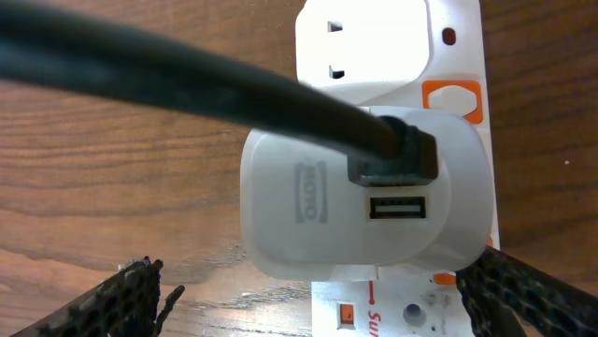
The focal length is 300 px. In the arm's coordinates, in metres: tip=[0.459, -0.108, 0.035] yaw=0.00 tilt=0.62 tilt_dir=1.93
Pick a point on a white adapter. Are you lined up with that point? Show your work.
White adapter: at (333, 229)
Going straight down, the gripper lands at: (295, 278)
Error right in the picture ≈ 0.015 m
Error up in the picture ≈ 0.016 m
Picture right, in the arm's axes = (cos(yaw), sin(yaw)) = (cos(0.00), sin(0.00)) = (1.000, 0.000)
Picture up, in the arm's axes = (-sin(yaw), cos(yaw)) = (0.000, 1.000)
Move = error right × picture right + error up × picture up = 0.015 × (1.000, 0.000) + 0.016 × (0.000, 1.000) = (0.015, 0.016) m
Goal = tip + move = (0.459, -0.108) + (0.015, 0.016) = (0.474, -0.092) m
Distance to move = √(0.015² + 0.016²) = 0.022 m
Lined up (within 0.02 m)? 0.022 ≥ 0.02, so no
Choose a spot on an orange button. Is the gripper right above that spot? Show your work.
Orange button: at (431, 85)
Going straight down, the gripper lands at: (295, 278)
Error right in the picture ≈ 0.046 m
Error up in the picture ≈ 0.064 m
Picture right, in the arm's axes = (cos(yaw), sin(yaw)) = (cos(0.00), sin(0.00)) = (1.000, 0.000)
Picture up, in the arm's axes = (-sin(yaw), cos(yaw)) = (0.000, 1.000)
Move = error right × picture right + error up × picture up = 0.046 × (1.000, 0.000) + 0.064 × (0.000, 1.000) = (0.046, 0.064) m
Goal = tip + move = (0.459, -0.108) + (0.046, 0.064) = (0.505, -0.044) m
Distance to move = √(0.046² + 0.064²) = 0.079 m
Lined up (within 0.02 m)? 0.079 ≥ 0.02, so no
